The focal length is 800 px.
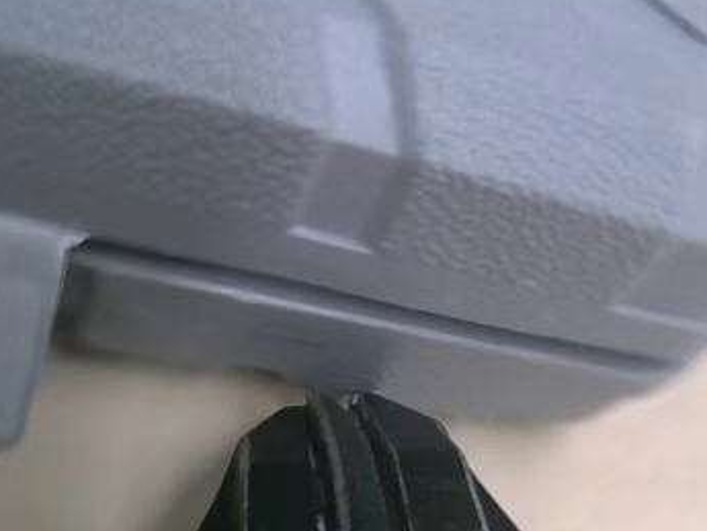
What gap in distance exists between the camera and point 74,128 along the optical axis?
0.194 ft

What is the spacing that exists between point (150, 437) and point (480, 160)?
4.9 centimetres

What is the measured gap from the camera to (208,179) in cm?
6.4

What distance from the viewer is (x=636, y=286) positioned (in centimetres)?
8.5

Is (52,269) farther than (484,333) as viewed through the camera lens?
No

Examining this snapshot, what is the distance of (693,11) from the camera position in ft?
0.324

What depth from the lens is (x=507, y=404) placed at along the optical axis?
100mm

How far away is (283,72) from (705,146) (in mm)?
46

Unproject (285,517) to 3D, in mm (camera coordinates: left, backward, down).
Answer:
(6, -65, 21)

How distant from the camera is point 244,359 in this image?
0.086 meters

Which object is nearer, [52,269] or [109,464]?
[52,269]

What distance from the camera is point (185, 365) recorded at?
0.094 m

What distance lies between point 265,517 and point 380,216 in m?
0.027

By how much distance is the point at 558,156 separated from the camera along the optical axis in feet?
0.242

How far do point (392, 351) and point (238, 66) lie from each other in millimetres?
36

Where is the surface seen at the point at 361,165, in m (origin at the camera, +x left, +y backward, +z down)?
(0.000, -0.066, -0.008)

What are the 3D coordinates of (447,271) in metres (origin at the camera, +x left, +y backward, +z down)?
(-0.009, -0.078, 0.001)

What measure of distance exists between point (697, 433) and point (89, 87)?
107 millimetres

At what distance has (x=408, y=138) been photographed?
0.066 metres
